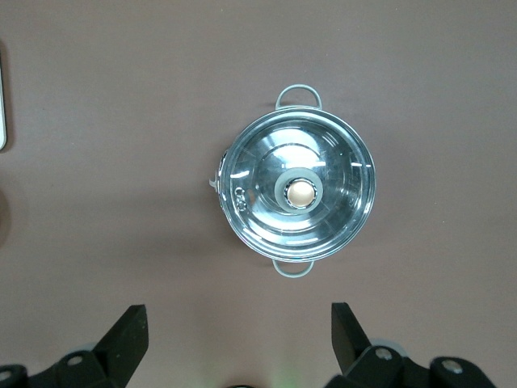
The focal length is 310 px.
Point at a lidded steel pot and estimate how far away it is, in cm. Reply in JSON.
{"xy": [297, 192], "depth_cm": 43.5}
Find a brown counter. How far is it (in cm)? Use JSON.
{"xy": [121, 97], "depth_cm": 58.8}
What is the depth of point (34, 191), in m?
0.621
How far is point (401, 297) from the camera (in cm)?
64.5
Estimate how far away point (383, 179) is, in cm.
60.6
